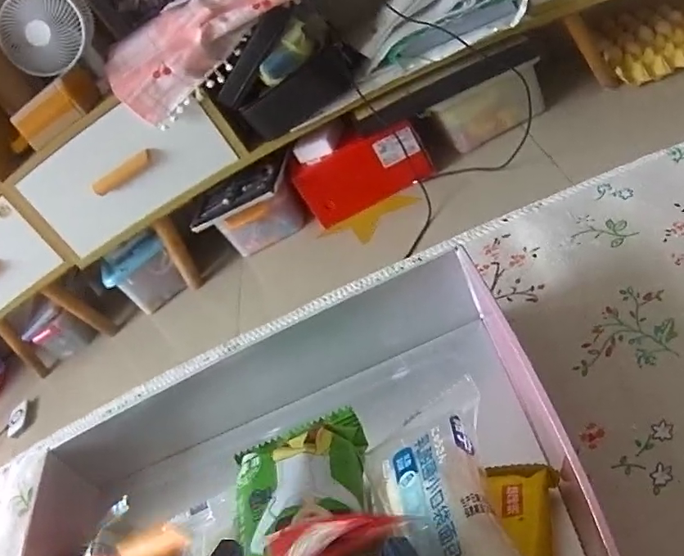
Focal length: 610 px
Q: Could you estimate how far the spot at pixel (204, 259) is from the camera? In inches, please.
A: Somewhere near 47.2 in.
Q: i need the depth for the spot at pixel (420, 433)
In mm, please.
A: 213 mm from the camera.
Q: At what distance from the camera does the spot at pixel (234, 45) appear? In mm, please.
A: The spot at pixel (234, 45) sits about 903 mm away.
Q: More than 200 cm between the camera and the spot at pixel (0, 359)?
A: no
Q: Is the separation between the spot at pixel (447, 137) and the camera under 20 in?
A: no
